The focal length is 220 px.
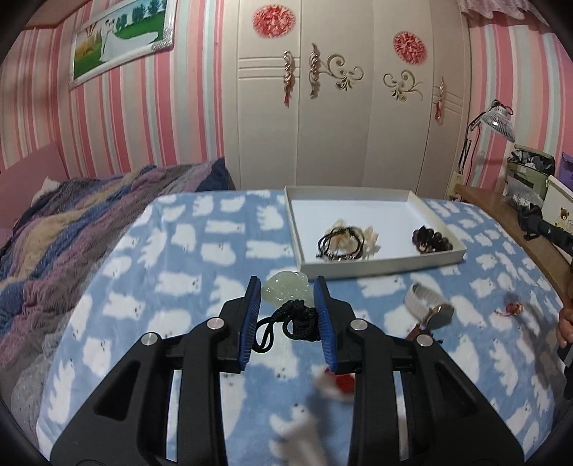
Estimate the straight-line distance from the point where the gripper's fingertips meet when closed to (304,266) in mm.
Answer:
157

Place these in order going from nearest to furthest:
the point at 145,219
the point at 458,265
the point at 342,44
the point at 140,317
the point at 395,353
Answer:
the point at 395,353, the point at 140,317, the point at 458,265, the point at 145,219, the point at 342,44

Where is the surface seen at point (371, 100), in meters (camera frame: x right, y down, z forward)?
(0.464, -0.695, 0.993)

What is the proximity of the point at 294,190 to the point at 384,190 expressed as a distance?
0.739 feet

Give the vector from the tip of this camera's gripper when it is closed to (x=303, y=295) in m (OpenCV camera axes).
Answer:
(0.011, 0.005, -0.003)

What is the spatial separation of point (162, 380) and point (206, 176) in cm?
124.6

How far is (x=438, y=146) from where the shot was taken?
43.46 inches

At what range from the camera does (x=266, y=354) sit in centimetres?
20.9

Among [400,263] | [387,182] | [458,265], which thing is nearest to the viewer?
[400,263]

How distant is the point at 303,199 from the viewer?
493 millimetres

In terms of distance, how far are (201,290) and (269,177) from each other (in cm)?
102.3

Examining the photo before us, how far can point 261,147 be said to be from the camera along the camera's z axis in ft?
3.70

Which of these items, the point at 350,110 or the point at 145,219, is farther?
the point at 350,110

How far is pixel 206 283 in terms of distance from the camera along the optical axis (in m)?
0.29

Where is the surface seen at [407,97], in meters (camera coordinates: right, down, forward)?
(0.694, -0.750, 0.960)

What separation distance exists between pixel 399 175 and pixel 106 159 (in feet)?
8.34

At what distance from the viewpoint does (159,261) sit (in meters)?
0.31

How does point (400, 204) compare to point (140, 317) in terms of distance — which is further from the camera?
point (400, 204)

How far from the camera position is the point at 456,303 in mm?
254

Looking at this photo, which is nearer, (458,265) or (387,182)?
(458,265)

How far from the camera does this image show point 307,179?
4.069 feet

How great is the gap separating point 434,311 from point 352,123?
1100 millimetres

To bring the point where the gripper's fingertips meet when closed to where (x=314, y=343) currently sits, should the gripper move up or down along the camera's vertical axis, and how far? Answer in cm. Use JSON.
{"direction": "down", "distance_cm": 9.3}

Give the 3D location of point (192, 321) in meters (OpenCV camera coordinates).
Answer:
(-0.114, 0.112, 0.234)

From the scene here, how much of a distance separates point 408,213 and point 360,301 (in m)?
0.31

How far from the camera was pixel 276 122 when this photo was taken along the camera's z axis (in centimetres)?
105.8

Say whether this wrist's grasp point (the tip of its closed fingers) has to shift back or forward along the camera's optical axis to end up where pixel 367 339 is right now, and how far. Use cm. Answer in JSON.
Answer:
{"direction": "back", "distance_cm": 6.5}
